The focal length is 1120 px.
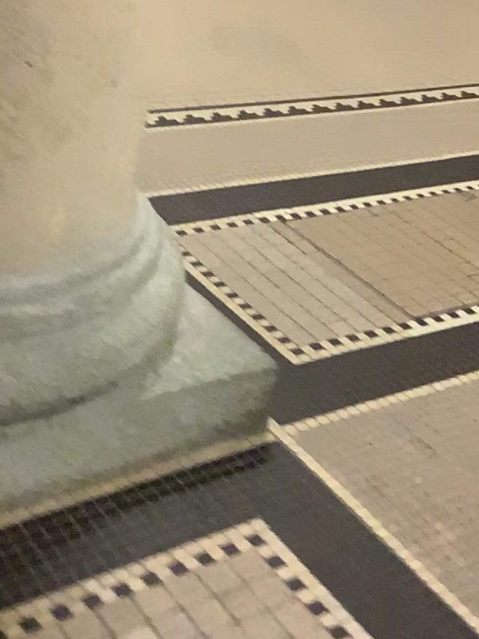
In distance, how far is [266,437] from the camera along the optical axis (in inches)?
62.6

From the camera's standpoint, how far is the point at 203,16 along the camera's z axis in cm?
338

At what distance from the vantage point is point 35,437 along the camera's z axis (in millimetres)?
1355

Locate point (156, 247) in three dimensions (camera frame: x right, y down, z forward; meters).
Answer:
(-0.12, -0.10, 1.55)

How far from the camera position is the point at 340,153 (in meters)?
2.60

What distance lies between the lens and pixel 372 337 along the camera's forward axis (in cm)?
188

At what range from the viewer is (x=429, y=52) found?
3.48 meters

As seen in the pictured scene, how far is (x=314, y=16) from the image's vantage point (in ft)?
11.8

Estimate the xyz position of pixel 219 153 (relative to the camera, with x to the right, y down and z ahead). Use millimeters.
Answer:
(-44, -370, 2472)

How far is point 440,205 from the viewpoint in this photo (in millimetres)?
2426

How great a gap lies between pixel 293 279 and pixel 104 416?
2.23 feet

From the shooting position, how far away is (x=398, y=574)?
1396mm

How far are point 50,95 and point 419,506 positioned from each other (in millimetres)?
729

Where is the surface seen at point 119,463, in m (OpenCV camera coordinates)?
(-0.15, 0.18, 1.44)
